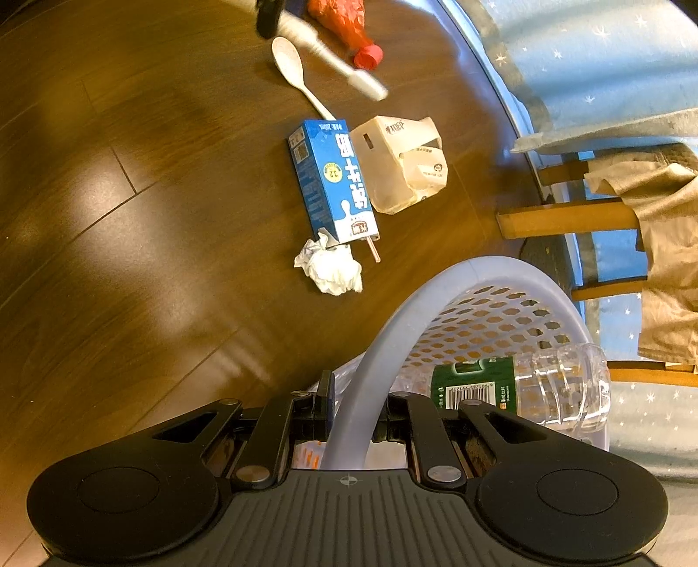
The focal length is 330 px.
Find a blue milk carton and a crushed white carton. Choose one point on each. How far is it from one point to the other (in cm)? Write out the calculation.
Blue milk carton: at (328, 172), depth: about 27.0 cm
Crushed white carton: at (401, 158), depth: about 29.8 cm
Difference across the image: about 7.5 cm
Depth difference = 29.8 - 27.0 = 2.8 cm
Distance = sqrt(difference across the image^2 + depth difference^2) = sqrt(7.5^2 + 2.8^2) = 8.0 cm
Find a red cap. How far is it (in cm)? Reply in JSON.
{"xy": [369, 56], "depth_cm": 32.0}
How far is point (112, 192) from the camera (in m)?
0.194
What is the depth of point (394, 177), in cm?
30.9
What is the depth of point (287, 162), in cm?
28.9
